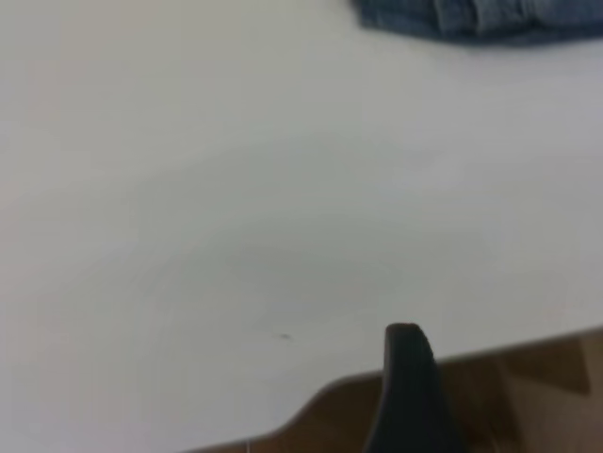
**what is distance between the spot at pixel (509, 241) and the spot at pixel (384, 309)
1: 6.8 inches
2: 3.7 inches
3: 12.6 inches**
2

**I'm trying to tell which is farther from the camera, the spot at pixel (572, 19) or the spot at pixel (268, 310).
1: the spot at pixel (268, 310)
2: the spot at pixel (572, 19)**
2

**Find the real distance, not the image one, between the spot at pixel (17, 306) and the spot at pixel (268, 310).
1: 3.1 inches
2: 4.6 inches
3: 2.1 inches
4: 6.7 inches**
4

